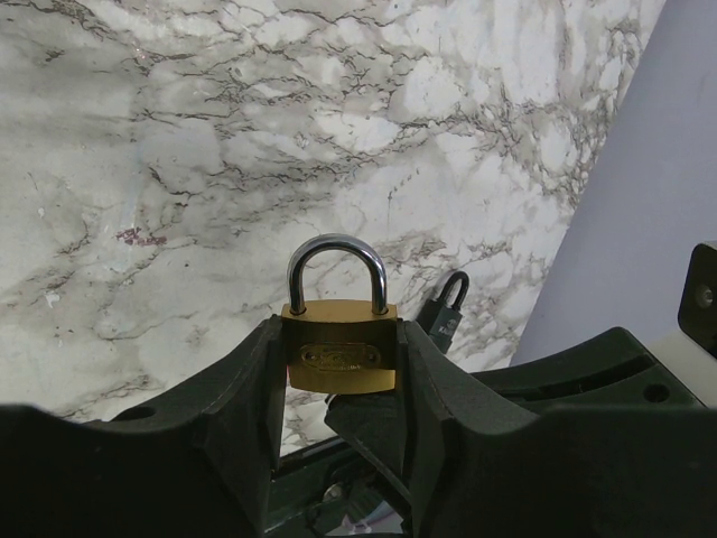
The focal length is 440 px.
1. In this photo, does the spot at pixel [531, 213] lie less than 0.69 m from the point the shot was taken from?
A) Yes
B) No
A
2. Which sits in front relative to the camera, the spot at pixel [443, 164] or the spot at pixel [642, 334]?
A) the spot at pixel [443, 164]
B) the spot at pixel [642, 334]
A
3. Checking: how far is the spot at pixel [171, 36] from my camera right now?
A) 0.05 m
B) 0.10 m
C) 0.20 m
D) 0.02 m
C
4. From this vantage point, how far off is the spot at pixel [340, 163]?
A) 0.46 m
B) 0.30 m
B
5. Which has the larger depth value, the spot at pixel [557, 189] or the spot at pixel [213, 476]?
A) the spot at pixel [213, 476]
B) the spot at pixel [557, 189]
B
